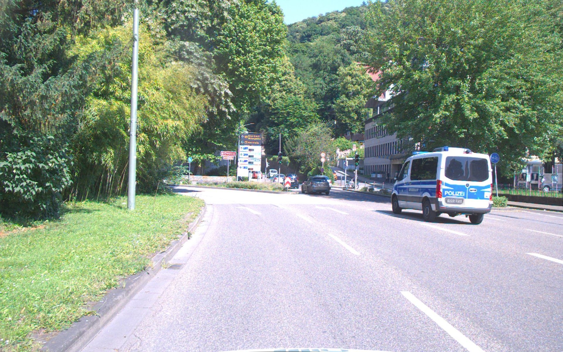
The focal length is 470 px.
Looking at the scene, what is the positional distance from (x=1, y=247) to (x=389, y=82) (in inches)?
1124

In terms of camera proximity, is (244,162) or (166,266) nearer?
(166,266)

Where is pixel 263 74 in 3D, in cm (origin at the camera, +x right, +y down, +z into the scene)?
(-281, -1189, 5993)

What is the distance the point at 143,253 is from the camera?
7.75 metres

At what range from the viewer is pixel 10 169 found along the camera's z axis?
9252 millimetres

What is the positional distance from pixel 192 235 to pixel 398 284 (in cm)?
589

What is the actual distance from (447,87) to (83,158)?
63.7 feet

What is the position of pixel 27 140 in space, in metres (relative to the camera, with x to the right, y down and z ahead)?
(-5.52, -0.66, 10.09)

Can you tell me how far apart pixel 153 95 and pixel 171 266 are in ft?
45.6

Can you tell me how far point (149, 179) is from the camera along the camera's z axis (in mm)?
25291

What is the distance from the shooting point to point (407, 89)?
2887 cm

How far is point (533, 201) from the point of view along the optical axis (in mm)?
34082

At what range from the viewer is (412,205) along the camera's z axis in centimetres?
1797

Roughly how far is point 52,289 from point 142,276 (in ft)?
4.56

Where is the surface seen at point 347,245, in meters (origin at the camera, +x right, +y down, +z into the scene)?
(1.31, 1.48, 10.10)

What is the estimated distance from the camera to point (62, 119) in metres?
9.88

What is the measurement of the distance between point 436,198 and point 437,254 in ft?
22.7

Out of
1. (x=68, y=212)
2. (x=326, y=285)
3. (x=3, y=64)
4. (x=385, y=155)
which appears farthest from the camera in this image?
(x=385, y=155)

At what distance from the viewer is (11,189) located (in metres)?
9.37

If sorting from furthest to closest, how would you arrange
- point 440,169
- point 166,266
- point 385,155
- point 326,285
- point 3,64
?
point 385,155 > point 440,169 > point 3,64 > point 166,266 > point 326,285

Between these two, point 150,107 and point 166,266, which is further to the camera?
point 150,107

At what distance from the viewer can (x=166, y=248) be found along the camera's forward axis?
27.7ft
